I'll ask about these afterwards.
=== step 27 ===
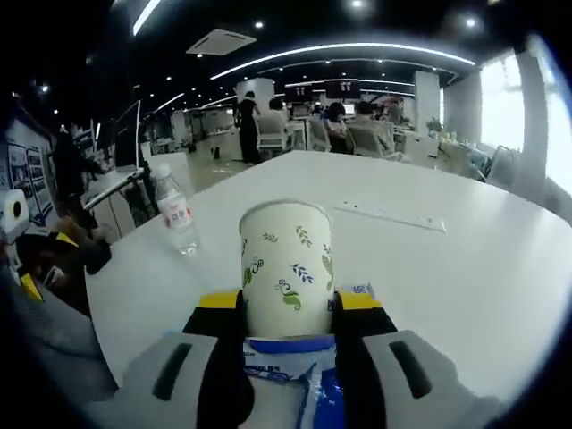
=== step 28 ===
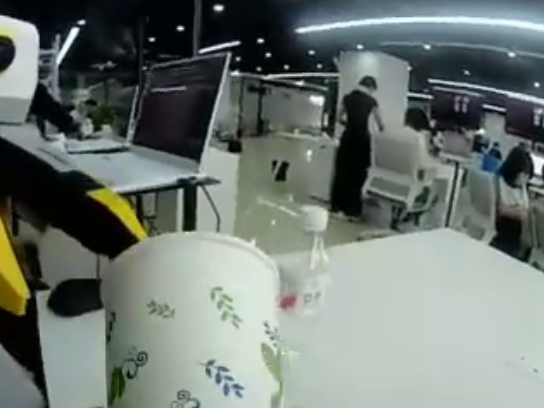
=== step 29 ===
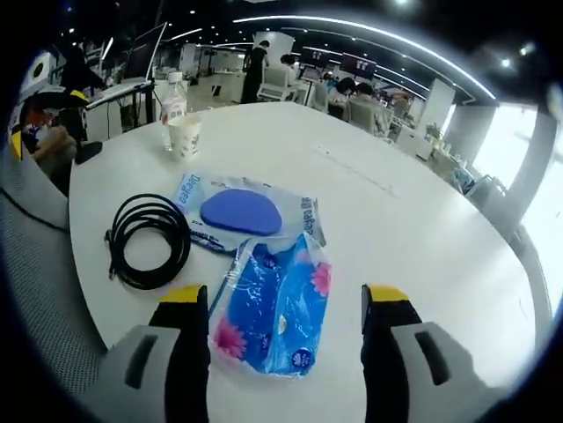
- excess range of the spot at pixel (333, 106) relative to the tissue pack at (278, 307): 206.8 centimetres
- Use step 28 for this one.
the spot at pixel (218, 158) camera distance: 208.1 centimetres
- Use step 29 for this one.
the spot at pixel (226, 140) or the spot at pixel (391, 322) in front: the spot at pixel (391, 322)
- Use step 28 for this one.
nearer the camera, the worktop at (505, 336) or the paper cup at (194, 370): the paper cup
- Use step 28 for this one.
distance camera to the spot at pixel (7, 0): 298.4 centimetres
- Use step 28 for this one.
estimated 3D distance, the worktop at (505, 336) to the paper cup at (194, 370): 62.7 centimetres
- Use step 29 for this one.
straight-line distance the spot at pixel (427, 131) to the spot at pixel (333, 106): 189.0 centimetres
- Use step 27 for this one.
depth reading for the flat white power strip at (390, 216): 40.6 centimetres
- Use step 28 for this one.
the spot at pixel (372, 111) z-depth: 351.0 centimetres
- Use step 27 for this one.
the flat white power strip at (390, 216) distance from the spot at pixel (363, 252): 15.7 centimetres
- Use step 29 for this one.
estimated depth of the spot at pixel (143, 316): 12.1 centimetres
